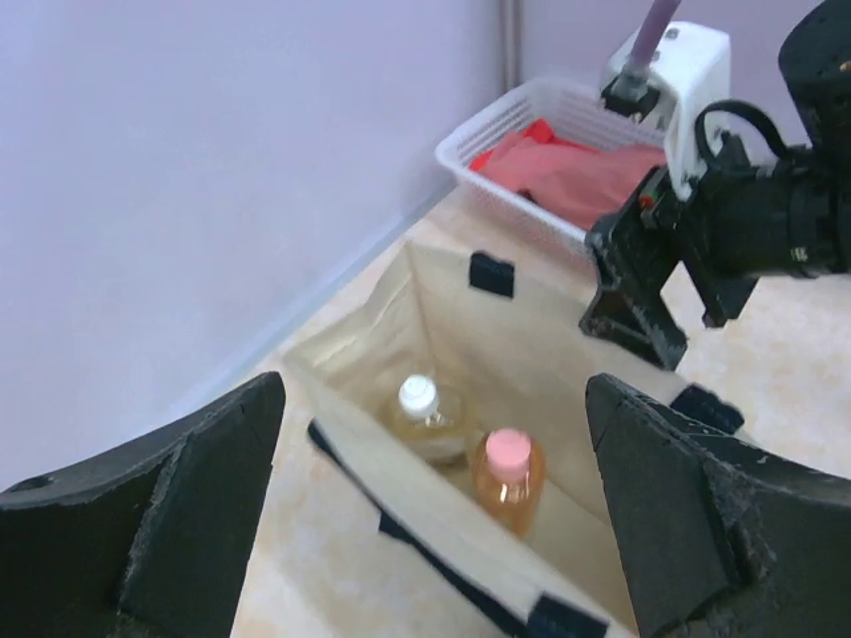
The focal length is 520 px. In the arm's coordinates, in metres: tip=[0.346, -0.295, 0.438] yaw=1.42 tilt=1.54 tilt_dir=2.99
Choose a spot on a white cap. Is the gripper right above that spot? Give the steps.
White cap: at (418, 392)
Going straight down, the gripper lands at: (489, 561)
Error right in the image ≈ -0.051 m
Error up in the image ≈ 0.134 m
Image right, in the arm's axes = (cos(yaw), sin(yaw)) = (cos(1.42), sin(1.42)) = (0.150, 0.989)
Image up, in the arm's axes = (-sin(yaw), cos(yaw)) = (-0.989, 0.150)
Move = error right · image right + error up · image up = -0.051 · (0.150, 0.989) + 0.134 · (-0.989, 0.150) = (-0.140, -0.030) m
New position = tip + move = (0.346, -0.295) + (-0.140, -0.030) = (0.206, -0.325) m
Length of the move = √((-0.140)² + (-0.030)²) = 0.143 m
Lined up (within 0.02 m)? 0.143 ≥ 0.02, so no
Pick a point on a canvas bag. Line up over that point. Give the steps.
Canvas bag: at (466, 318)
Going straight down, the gripper lands at: (489, 561)
Error right in the image ≈ -0.010 m
Error up in the image ≈ 0.208 m
Image right, in the arm's axes = (cos(yaw), sin(yaw)) = (cos(1.42), sin(1.42)) = (0.150, 0.989)
Image up, in the arm's axes = (-sin(yaw), cos(yaw)) = (-0.989, 0.150)
Move = error right · image right + error up · image up = -0.010 · (0.150, 0.989) + 0.208 · (-0.989, 0.150) = (-0.207, 0.021) m
New position = tip + move = (0.346, -0.295) + (-0.207, 0.021) = (0.139, -0.274) m
Length of the move = √((-0.207)² + 0.021²) = 0.208 m
Lined up to begin with (within 0.02 m)? 0.208 ≥ 0.02, so no
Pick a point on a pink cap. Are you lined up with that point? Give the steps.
Pink cap: at (509, 445)
Going straight down, the gripper lands at: (489, 561)
Error right in the image ≈ 0.017 m
Error up in the image ≈ 0.080 m
Image right, in the arm's axes = (cos(yaw), sin(yaw)) = (cos(1.42), sin(1.42)) = (0.150, 0.989)
Image up, in the arm's axes = (-sin(yaw), cos(yaw)) = (-0.989, 0.150)
Move = error right · image right + error up · image up = 0.017 · (0.150, 0.989) + 0.080 · (-0.989, 0.150) = (-0.077, 0.029) m
New position = tip + move = (0.346, -0.295) + (-0.077, 0.029) = (0.269, -0.266) m
Length of the move = √((-0.077)² + 0.029²) = 0.082 m
Lined up (within 0.02 m)? 0.082 ≥ 0.02, so no
